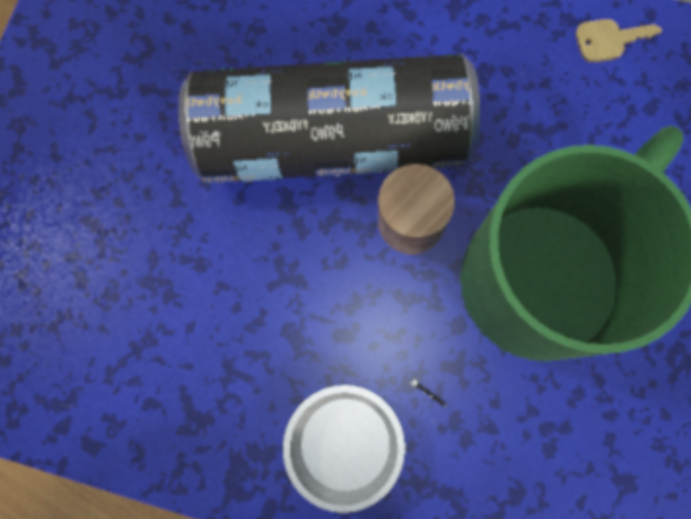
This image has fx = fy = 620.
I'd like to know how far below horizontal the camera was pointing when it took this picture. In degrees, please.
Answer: Approximately 78 degrees
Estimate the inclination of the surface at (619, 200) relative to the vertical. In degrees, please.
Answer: Approximately 0 degrees
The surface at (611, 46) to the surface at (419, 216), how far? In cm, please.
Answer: Approximately 15.3 cm
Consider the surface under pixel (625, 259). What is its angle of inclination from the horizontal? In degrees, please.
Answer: Approximately 90 degrees
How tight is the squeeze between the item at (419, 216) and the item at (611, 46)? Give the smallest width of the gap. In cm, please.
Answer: Approximately 11.3 cm
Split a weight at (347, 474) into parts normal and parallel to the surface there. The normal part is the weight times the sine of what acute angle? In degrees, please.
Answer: Approximately 90 degrees
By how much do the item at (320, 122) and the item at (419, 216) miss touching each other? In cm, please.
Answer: Approximately 0.3 cm
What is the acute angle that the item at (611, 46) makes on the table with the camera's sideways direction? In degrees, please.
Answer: Approximately 10 degrees
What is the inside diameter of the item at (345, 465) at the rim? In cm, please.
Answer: Approximately 4.8 cm
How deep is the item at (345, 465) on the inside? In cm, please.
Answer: Approximately 1.5 cm
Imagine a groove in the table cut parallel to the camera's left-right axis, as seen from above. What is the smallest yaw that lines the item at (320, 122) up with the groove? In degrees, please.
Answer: Approximately 3 degrees
